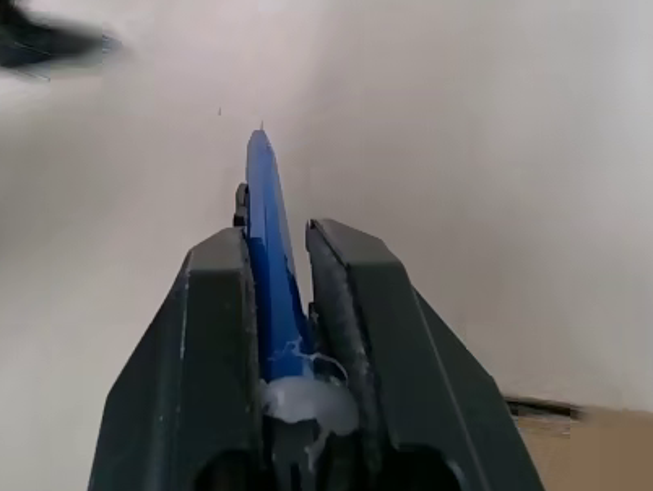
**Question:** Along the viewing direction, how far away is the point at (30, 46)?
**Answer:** 195 millimeters

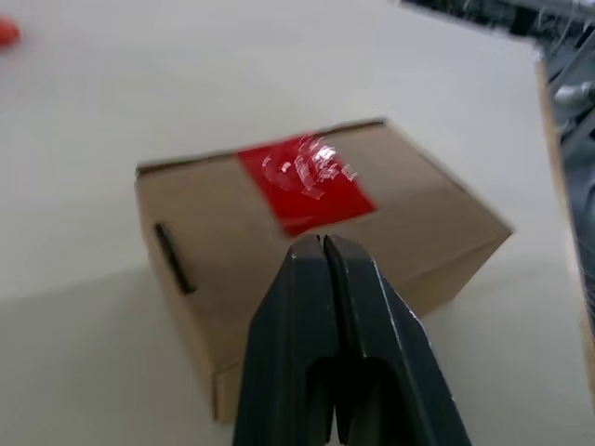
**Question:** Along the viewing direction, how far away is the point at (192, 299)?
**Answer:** 101 millimeters

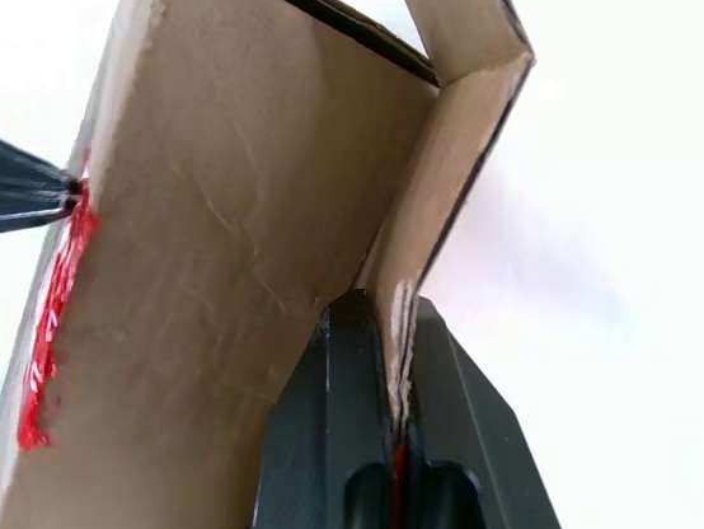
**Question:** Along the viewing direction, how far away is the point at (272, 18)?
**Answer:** 81 millimeters

